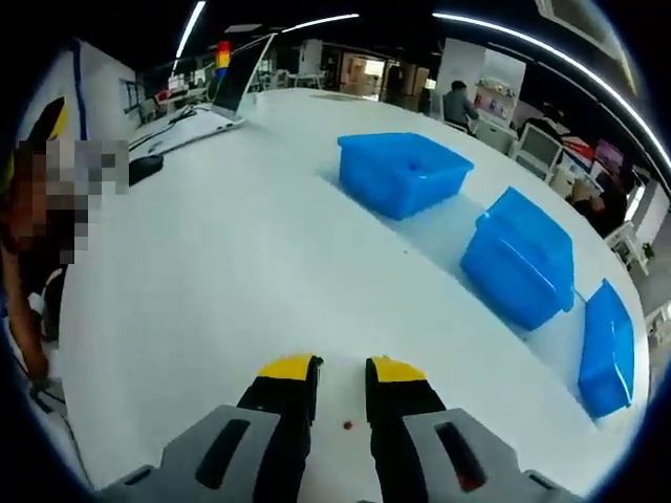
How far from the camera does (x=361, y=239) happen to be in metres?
0.20

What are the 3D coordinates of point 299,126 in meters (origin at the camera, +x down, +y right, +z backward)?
(-0.299, -0.097, -0.455)

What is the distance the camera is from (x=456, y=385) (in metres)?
0.12

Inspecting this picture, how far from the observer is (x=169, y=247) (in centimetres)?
17.3

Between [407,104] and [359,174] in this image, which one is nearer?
[359,174]

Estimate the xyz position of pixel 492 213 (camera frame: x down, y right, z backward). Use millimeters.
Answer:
(-40, 151, -181)

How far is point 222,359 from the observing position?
0.384ft

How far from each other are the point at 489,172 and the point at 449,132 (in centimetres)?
33.7

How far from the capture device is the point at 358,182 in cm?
24.9

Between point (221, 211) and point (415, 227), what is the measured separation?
21.2cm

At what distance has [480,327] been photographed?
0.491ft

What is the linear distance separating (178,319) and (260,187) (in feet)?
0.60

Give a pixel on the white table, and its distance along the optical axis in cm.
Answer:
(231, 272), 16.4 cm

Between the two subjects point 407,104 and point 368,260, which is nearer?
point 368,260

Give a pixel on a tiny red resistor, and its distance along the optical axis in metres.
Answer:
[346, 425], 0.100 metres

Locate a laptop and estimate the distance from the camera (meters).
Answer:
(224,89), 0.484 meters

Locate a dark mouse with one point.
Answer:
(142, 168)

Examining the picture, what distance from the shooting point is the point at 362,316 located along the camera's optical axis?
0.15 metres

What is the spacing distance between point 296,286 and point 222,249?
79 mm

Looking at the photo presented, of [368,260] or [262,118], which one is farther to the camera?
[262,118]

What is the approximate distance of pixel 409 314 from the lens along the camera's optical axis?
15.5 centimetres
